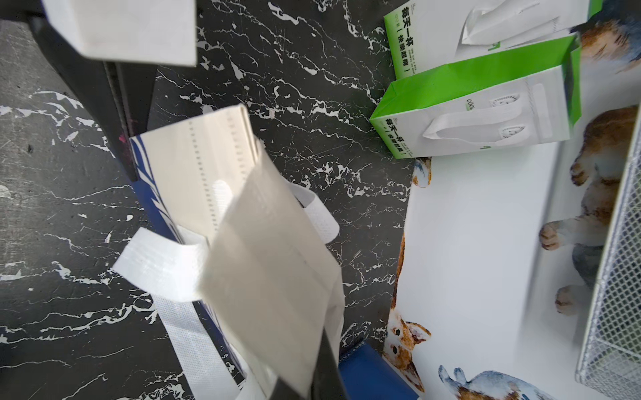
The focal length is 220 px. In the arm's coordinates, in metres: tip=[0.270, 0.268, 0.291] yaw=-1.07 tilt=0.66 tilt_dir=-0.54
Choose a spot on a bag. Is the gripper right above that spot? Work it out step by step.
Bag: pixel (504, 99)
Going straight down, the gripper lands at: (205, 215)
Error right in the image ≈ 0.325 m
Error up in the image ≈ 0.147 m
Image right, in the arm's axes = (cos(yaw), sin(yaw)) = (cos(-1.07), sin(-1.07)) = (0.480, -0.877)
Image up, in the arm's axes = (-sin(yaw), cos(yaw)) = (0.877, 0.480)
Move = error right × image right + error up × image up = 0.325 × (0.480, -0.877) + 0.147 × (0.877, 0.480) = (0.285, -0.214) m
New position = tip + move = (0.270, 0.268) + (0.285, -0.214) = (0.555, 0.054) m
Distance to move = √(0.285² + (-0.214)²) = 0.356 m
Lined up (within 0.02 m)? 0.356 ≥ 0.02, so no
